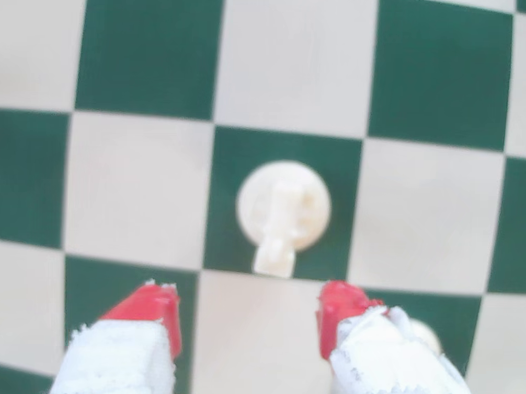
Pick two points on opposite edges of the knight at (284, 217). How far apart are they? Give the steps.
True size ≈ 2.3 cm
Edges: (242, 231), (330, 203)
Size in pixels = sqrt((330 - 242)^2 + (231 - 203)^2) = 92 px
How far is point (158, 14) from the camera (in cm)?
15.9
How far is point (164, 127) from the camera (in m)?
0.16
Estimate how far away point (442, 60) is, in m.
0.16
